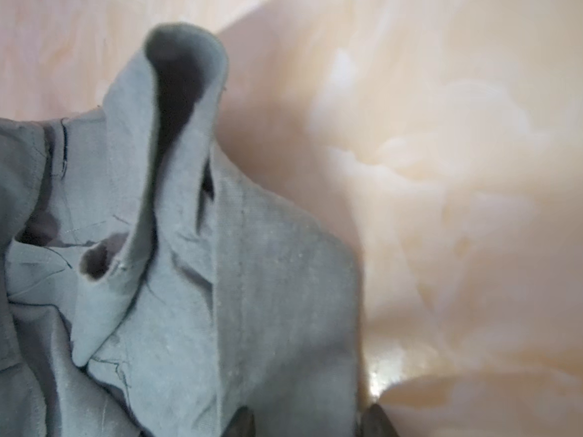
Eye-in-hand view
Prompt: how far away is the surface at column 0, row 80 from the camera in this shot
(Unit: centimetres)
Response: 32.3 cm

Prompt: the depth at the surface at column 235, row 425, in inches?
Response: 3.2 in

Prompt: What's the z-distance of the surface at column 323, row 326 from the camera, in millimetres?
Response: 94 mm

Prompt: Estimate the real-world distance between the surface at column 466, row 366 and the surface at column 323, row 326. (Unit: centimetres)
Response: 3.7 cm

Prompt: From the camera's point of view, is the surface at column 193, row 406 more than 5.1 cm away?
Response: yep

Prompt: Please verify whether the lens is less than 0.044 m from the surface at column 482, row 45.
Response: nope

